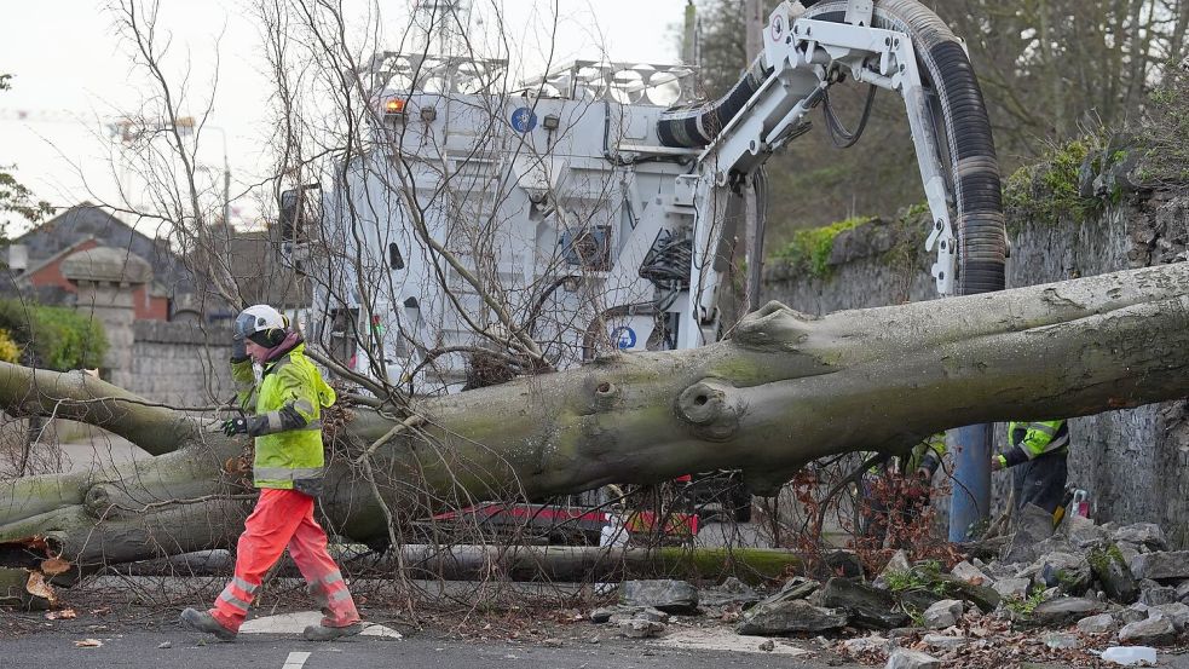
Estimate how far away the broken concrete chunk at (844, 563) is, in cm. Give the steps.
Edge pixels: (823, 560), (864, 568)
Real size ≈ 23.2 cm
Size in pixels = √((864 − 823)² + (568 − 560)²) = 42 px
Focal length ≈ 2900 px
Distance from the camera = focal length × real size ÷ size in pixels = 2900 × 23.2 ÷ 42 = 1601.9 cm
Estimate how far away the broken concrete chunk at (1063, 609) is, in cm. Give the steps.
Edge pixels: (1032, 611), (1101, 608)
Real size ≈ 32.3 cm
Size in pixels = √((1101 − 1032)² + (611 − 608)²) = 69 px
Distance from the camera = focal length × real size ÷ size in pixels = 2900 × 32.3 ÷ 69 = 1357.5 cm
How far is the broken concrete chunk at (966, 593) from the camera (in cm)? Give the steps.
Edge pixels: (939, 576), (999, 604)
Real size ≈ 32.9 cm
Size in pixels = √((999 − 939)² + (604 − 576)²) = 66 px
Distance from the camera = focal length × real size ÷ size in pixels = 2900 × 32.9 ÷ 66 = 1445.6 cm
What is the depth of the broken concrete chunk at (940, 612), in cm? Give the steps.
Edge pixels: (922, 614), (963, 614)
Real size ≈ 18.8 cm
Size in pixels = 963 − 922 = 41 px
Distance from the camera = focal length × real size ÷ size in pixels = 2900 × 18.8 ÷ 41 = 1329.8 cm
